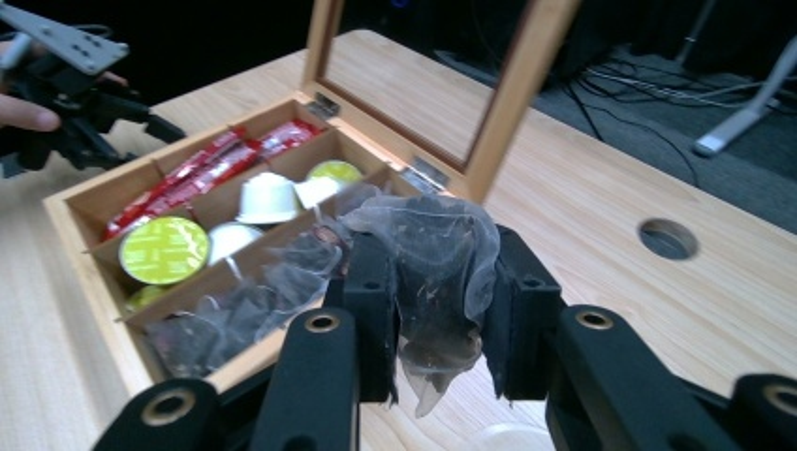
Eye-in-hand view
Looking at the cup at (x=269, y=205), how wide is it? Answer in millimeters. Roughly is fine.
41
I'd like the distance from the camera to the cup at (x=269, y=205). Answer in millimeters. Roughly is fine.
305
